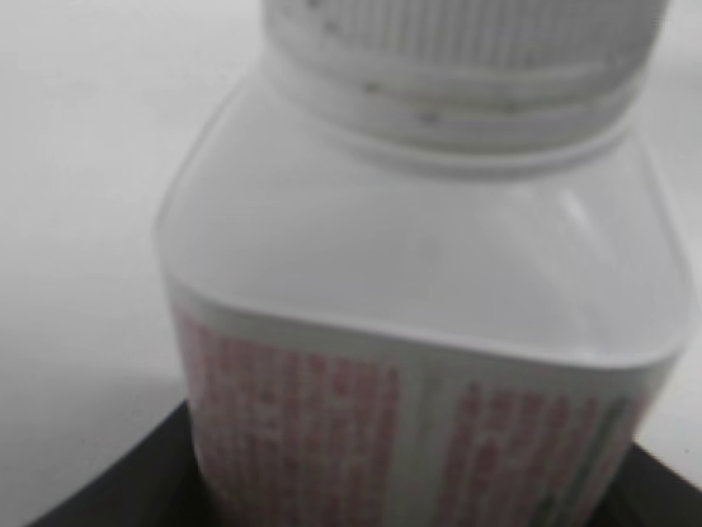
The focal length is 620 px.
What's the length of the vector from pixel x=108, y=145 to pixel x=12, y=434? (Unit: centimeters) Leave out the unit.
10.9
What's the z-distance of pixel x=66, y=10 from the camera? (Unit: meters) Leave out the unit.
0.288
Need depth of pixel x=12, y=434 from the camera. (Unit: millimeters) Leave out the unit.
134
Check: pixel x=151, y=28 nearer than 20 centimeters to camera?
No
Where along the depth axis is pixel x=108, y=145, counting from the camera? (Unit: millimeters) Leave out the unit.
212
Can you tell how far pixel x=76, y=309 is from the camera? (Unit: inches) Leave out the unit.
6.3
